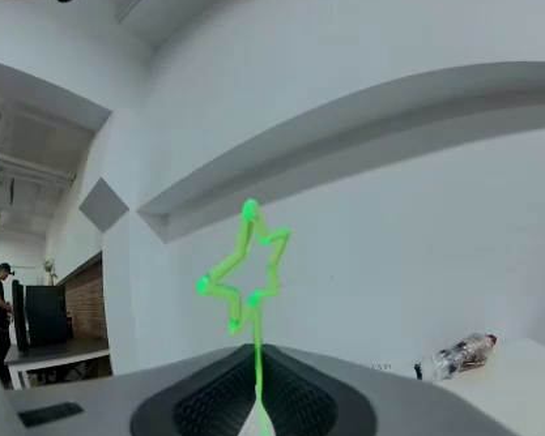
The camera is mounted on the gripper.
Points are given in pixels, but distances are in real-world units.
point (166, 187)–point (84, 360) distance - 1.400 metres
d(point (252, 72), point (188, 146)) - 0.373 metres
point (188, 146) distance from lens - 0.732 metres
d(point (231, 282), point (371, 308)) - 0.478 metres
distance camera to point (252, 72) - 0.673 metres
